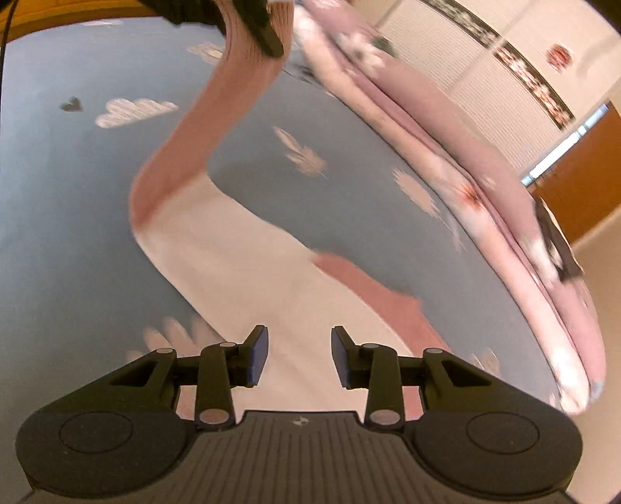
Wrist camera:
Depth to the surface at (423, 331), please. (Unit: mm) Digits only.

377

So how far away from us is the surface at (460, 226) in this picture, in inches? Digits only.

26.9

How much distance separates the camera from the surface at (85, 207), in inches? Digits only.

9.6

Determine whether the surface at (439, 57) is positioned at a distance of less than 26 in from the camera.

No.

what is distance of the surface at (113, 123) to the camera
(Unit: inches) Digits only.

12.4

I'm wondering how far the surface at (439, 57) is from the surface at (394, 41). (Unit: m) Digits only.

0.380

